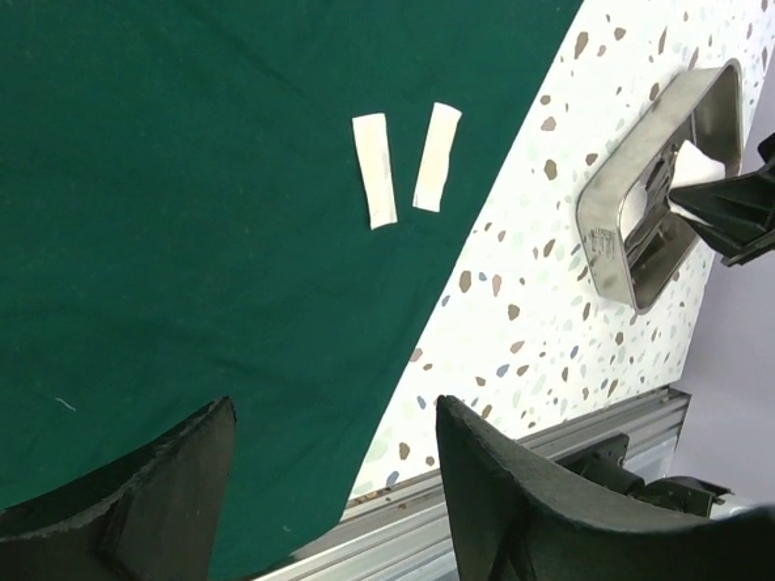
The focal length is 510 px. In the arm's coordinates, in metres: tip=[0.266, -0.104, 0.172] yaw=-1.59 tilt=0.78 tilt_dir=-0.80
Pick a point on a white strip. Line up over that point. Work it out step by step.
White strip: pixel (432, 173)
Where the gripper would land: (174, 287)
Gap right in the picture ~ 0.181 m
Gap up in the picture ~ 0.055 m
Picture right, in the arm's axes = (cos(yaw), sin(yaw)) = (cos(-1.59), sin(-1.59)) = (-0.019, -1.000)
Picture up, in the arm's axes = (-sin(yaw), cos(yaw)) = (1.000, -0.019)
Move = gap right * picture right + gap up * picture up = 0.181 * (-0.019, -1.000) + 0.055 * (1.000, -0.019) = (0.052, -0.182) m
Target = tip + move = (0.266, -0.104) + (0.052, -0.182) = (0.318, -0.286) m
Length of the move = sqrt(0.052**2 + (-0.182)**2) = 0.189 m
Lined up to begin with (within 0.02 m)? 0.189 >= 0.02, so no
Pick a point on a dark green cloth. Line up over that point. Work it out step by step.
Dark green cloth: pixel (160, 249)
Where the gripper would land: (174, 287)
Gap right in the picture ~ -0.004 m
Gap up in the picture ~ 0.021 m
Picture right, in the arm's axes = (cos(yaw), sin(yaw)) = (cos(-1.59), sin(-1.59)) = (-0.019, -1.000)
Picture up, in the arm's axes = (-sin(yaw), cos(yaw)) = (1.000, -0.019)
Move = gap right * picture right + gap up * picture up = -0.004 * (-0.019, -1.000) + 0.021 * (1.000, -0.019) = (0.021, 0.004) m
Target = tip + move = (0.266, -0.104) + (0.021, 0.004) = (0.287, -0.100) m
Length of the move = sqrt(0.021**2 + 0.004**2) = 0.021 m
Lined up to begin with (within 0.02 m)? 0.021 >= 0.02, so no
